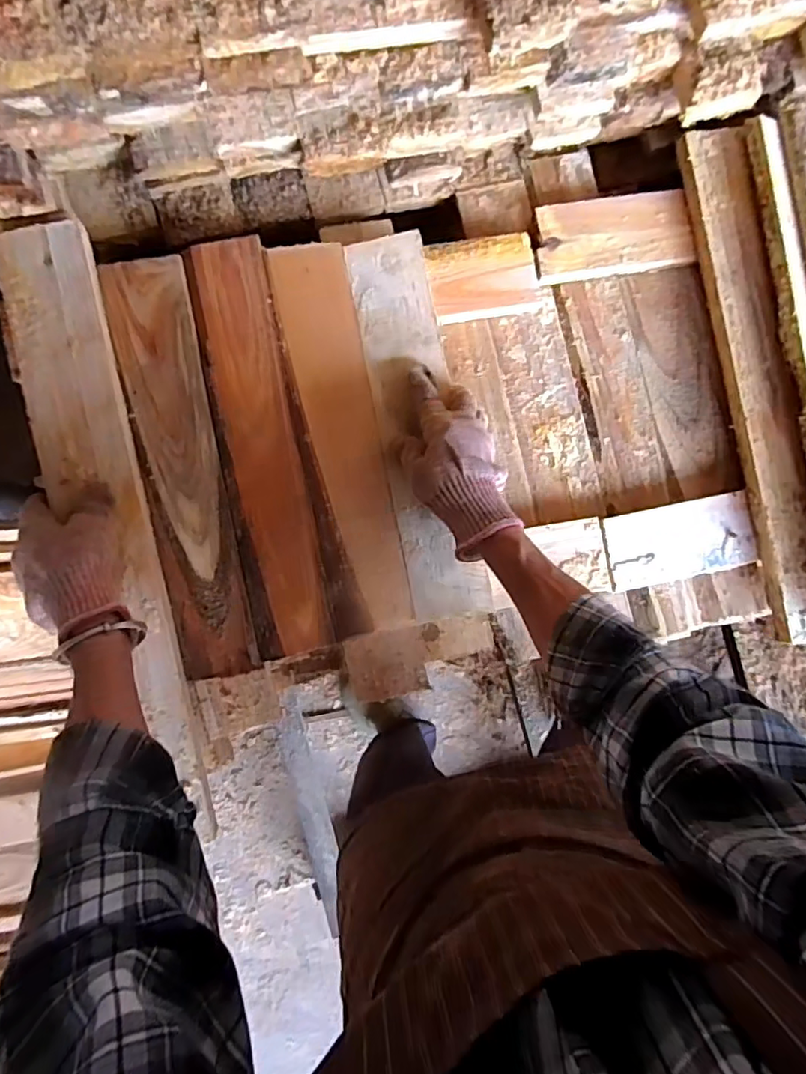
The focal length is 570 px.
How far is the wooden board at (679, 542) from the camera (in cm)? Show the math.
Opposite edges: (608, 557), (752, 526)
Actual size ≈ 14.7 cm
Size in the image = √((752 − 608)² + (557 − 526)²) = 147 px
Depth = focal length × actual size ÷ size in the image = 570 × 14.7 ÷ 147 = 57.0 cm
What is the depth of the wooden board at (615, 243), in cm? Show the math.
Opposite edges: (536, 253), (691, 230)
Actual size ≈ 15.8 cm
Size in the image = √((691 − 536)² + (253 − 230)²) = 157 px
Depth = focal length × actual size ÷ size in the image = 570 × 15.8 ÷ 157 = 57.4 cm
